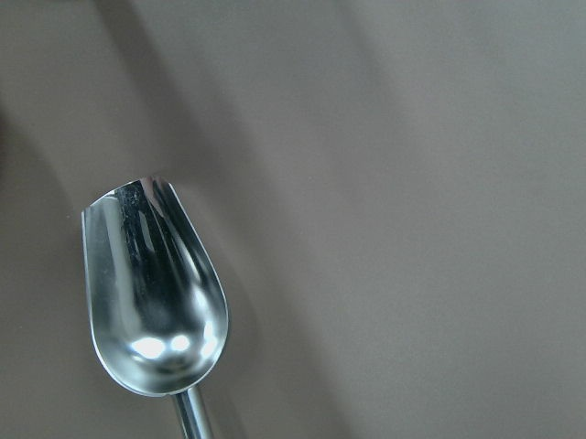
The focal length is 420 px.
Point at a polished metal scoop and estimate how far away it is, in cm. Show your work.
Position in the image: (155, 293)
Edges: (141, 179), (168, 395)
Size in the image = √((168 - 141)² + (395 - 179)²) = 218 px
Real size ≈ 14.6 cm
Depth = focal length · real size / size in the image = 420 · 14.6 / 218 = 28.1 cm
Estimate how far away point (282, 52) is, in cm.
28.9
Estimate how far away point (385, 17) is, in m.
0.28
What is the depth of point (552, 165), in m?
0.28
